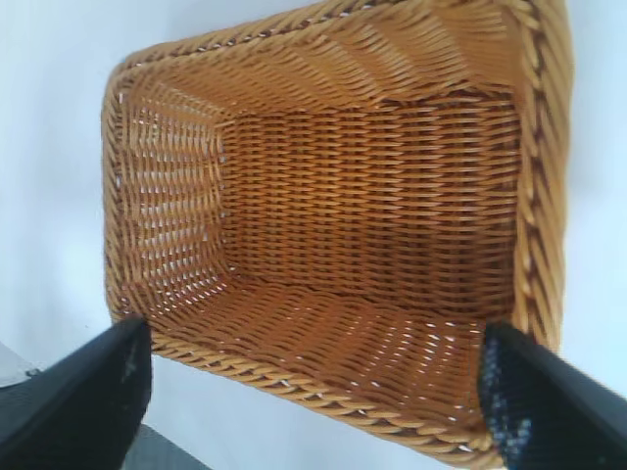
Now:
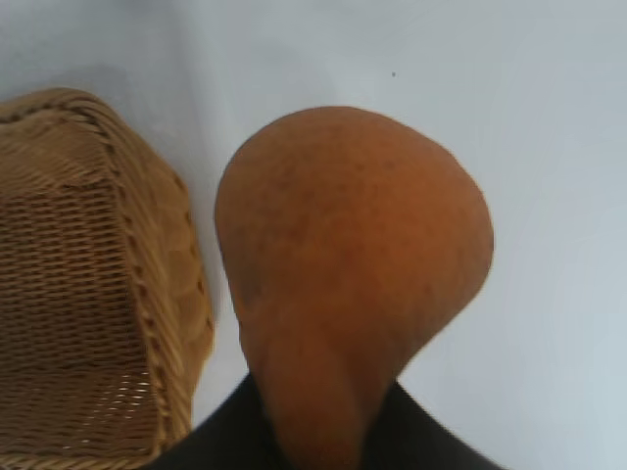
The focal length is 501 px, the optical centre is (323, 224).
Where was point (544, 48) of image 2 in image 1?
out of view
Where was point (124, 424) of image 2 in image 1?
[418, 378]
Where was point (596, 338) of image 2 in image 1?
out of view
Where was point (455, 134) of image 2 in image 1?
out of view
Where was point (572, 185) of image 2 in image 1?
out of view
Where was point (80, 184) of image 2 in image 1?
[403, 97]
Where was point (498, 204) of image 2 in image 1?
out of view
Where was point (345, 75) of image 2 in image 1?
out of view
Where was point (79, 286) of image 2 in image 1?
[372, 211]
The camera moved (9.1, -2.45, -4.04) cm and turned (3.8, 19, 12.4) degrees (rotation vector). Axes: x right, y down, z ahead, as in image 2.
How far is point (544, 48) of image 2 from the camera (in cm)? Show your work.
In image 1: out of view, so can't triangulate
Estimated depth ≈ 25.4 cm
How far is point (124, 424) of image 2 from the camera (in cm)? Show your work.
In image 1: (418, 378)
Lens distortion: small
With the camera's turn undone = (418, 378) rotated by (-3.8, -19, -12.4) degrees = (286, 406)
Disparity in x = 286 − 124 = 162 px
Pixels from centre = 286 − 323 = -37 px
Depth = (focal length × move right − pixels from centre × move ahead) / disparity = (501 × 9.1 − (-37) × (-4.04)) / 162 = (4559.1 − 149.48) / 162 = 4409.62 / 162 = 27.2 cm
